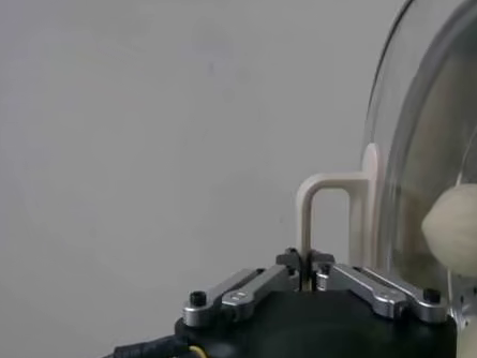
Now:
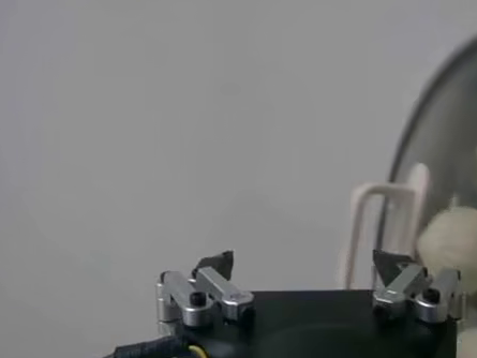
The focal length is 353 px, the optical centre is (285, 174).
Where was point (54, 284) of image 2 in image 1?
[57, 273]
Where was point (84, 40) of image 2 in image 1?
[70, 19]
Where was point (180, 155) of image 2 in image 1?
[177, 138]
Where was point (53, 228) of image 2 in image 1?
[52, 217]
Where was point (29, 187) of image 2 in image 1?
[25, 175]
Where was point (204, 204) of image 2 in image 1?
[204, 188]
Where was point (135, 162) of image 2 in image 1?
[131, 147]
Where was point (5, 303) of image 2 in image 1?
[11, 293]
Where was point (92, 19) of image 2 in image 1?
out of view
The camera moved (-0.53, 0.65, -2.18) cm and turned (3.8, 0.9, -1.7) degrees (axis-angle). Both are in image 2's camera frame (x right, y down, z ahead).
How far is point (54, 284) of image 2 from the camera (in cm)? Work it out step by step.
Match in image 1: (57, 273)
Lens distortion: small
Corrected for the turn = (57, 273) rotated by (-3.8, -0.9, 1.7) degrees = (41, 293)
Disparity in x = 41 - 54 = -13 px
Pixels from centre = 41 - 285 = -244 px
Depth = (focal length * move right - pixels from centre * move ahead) / disparity = (353 * (-0.53) - (-244) * (-2.18)) / (-13) = (-187.09 - 531.92) / (-13) = -719.01 / (-13) = 55.3 cm
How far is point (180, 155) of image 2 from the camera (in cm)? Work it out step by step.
Match in image 1: (177, 138)
Lens distortion: small
Corrected for the turn = (177, 138) rotated by (-3.8, -0.9, 1.7) degrees = (172, 158)
Disparity in x = 172 - 180 = -8 px, too small to triangulate
Depth by eye: about 56.3 cm
